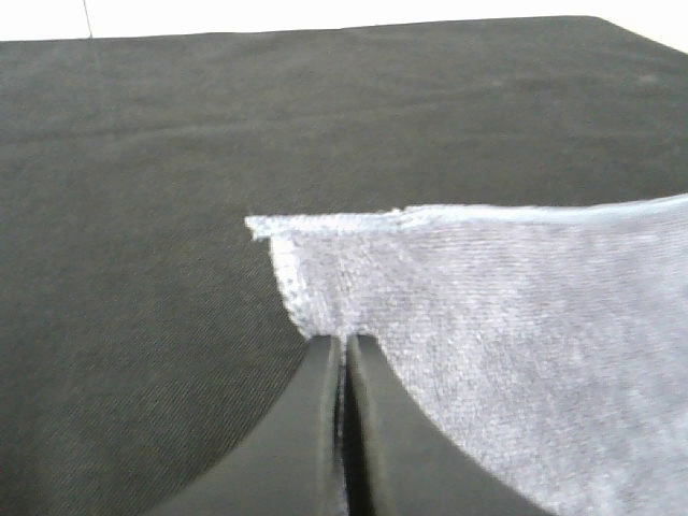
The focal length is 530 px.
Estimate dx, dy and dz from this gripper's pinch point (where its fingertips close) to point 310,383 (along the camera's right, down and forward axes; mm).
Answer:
(-5, -6, -28)

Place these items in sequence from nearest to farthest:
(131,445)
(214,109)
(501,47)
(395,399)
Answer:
1. (395,399)
2. (131,445)
3. (214,109)
4. (501,47)

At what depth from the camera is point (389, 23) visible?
0.780 meters

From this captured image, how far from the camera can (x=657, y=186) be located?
1.503 ft

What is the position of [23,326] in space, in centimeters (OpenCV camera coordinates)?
(-17.8, 5.1, 29.9)

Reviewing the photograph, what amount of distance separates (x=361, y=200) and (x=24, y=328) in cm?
23.8

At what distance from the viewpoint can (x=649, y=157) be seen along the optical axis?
49.9 cm

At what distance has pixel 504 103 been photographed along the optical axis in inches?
22.63

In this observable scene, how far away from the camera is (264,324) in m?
0.312

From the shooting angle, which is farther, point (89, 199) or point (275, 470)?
point (89, 199)

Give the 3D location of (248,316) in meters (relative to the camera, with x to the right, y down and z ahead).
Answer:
(-0.055, 0.049, 0.316)

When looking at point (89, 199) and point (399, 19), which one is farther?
point (399, 19)

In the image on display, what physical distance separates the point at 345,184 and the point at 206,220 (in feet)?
0.381

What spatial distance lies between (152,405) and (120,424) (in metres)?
0.016

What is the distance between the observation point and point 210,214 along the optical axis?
1.281ft

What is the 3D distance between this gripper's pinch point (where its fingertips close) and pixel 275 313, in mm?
203

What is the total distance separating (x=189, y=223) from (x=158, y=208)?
3.0 cm

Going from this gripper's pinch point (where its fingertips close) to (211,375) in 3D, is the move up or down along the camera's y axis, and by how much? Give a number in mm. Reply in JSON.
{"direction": "down", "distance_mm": 43}

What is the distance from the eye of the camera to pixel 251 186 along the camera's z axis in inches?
16.60

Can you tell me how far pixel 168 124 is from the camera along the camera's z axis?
19.31 inches

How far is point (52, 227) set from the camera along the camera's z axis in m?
0.367

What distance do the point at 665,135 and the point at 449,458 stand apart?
572mm

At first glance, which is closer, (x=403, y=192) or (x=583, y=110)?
(x=403, y=192)

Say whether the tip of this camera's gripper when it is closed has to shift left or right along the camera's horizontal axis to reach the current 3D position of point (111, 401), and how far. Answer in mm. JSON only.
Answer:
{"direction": "left", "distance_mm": 116}

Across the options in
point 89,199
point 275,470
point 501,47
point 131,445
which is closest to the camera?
point 275,470

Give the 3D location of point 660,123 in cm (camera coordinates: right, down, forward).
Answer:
(33.3, -11.6, 56.0)

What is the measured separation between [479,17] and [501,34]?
9.0cm
